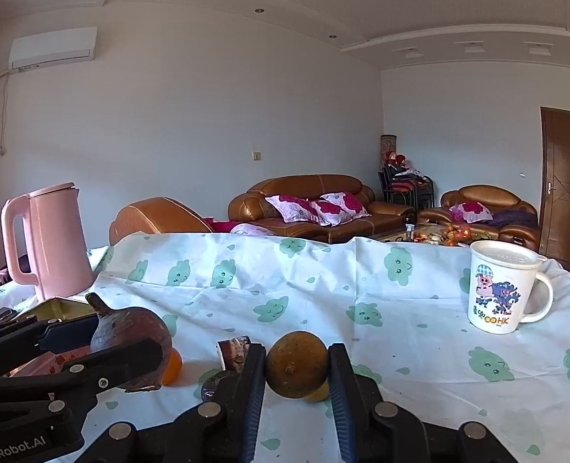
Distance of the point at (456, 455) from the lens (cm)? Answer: 5.0 cm
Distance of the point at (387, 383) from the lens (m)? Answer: 0.222 m
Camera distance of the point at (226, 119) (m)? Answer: 2.853 m
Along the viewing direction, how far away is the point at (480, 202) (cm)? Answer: 317.1 cm
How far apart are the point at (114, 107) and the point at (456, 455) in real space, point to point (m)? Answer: 2.833 m
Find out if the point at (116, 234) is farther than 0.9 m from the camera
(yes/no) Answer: Yes
